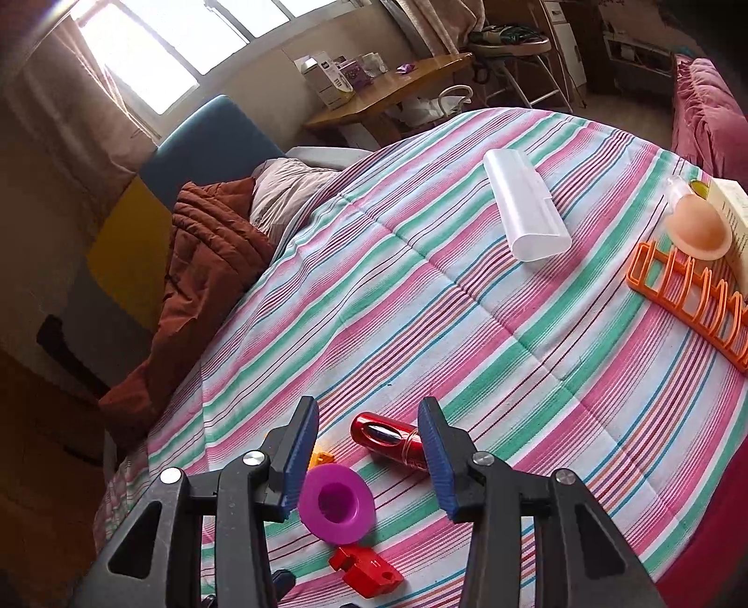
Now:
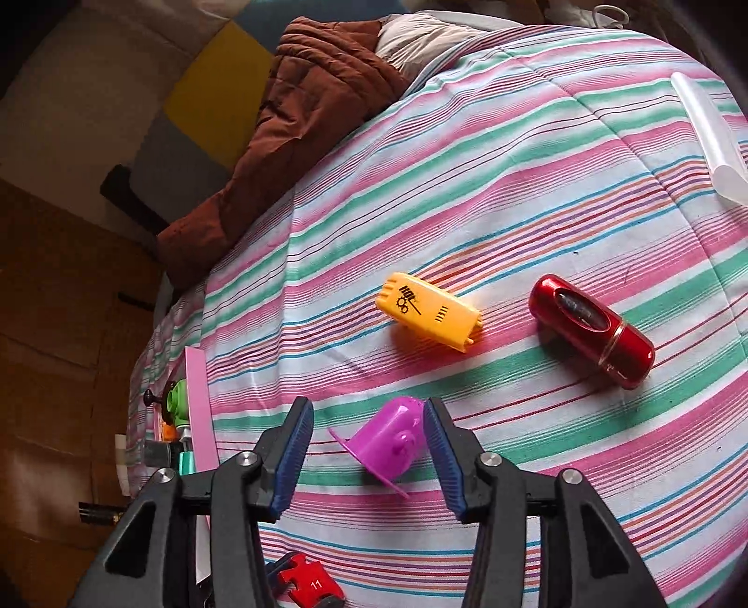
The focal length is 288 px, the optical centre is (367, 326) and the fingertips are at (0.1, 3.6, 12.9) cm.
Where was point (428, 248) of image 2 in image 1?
[293, 407]
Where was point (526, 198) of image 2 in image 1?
[352, 351]
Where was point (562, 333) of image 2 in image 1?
[376, 451]
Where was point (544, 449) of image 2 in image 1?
[385, 533]
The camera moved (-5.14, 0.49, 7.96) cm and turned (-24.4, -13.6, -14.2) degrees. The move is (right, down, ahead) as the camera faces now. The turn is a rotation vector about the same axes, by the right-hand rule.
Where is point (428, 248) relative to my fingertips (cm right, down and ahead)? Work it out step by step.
In image 1: (293, 407)
Lens distortion: too large to triangulate
Estimated depth ≈ 19.0 cm
Right of the camera ≈ 4.2 cm
Down from the camera ≈ -5.4 cm
From the fingertips = (right, down, depth) - fingertips = (4.2, -5.4, 19.0) - (0.1, 3.6, 12.9) = (4.1, -9.0, 6.1) cm
Is that point where the fingertips would close? no
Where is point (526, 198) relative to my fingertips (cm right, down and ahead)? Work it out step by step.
In image 1: (352, 351)
Lens distortion: too large to triangulate
Estimated depth ≈ 15.5 cm
Right of the camera ≈ 10.5 cm
Down from the camera ≈ -8.4 cm
From the fingertips = (right, down, depth) - fingertips = (10.5, -8.4, 15.5) - (0.1, 3.6, 12.9) = (10.4, -12.0, 2.6) cm
Is that point where the fingertips would close? no
